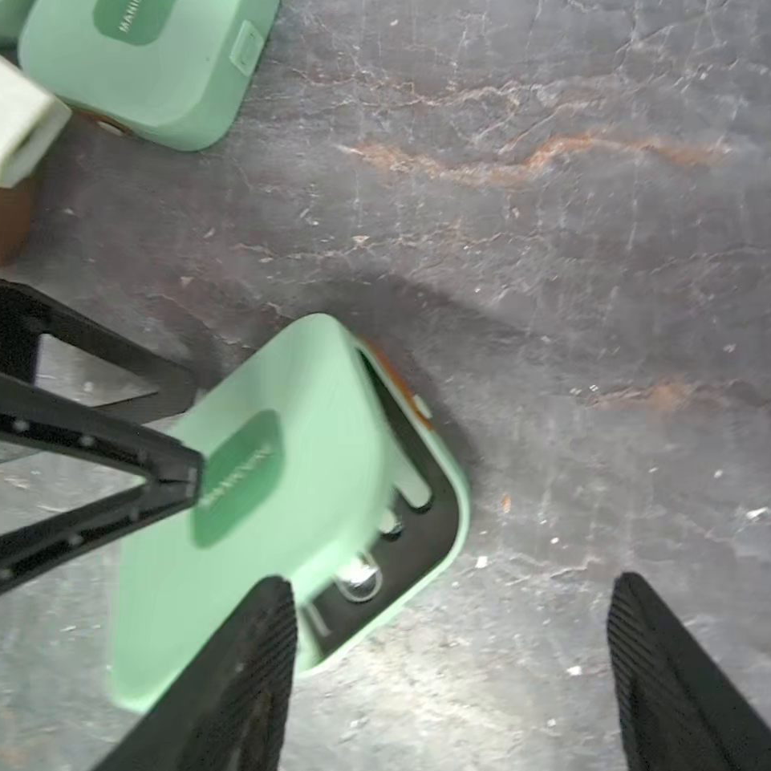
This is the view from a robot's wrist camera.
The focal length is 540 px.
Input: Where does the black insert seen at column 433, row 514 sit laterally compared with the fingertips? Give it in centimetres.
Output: 1.0 centimeters left
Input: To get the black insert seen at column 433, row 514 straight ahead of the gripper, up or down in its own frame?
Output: down
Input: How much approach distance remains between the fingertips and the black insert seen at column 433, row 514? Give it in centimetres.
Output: 10.6 centimeters
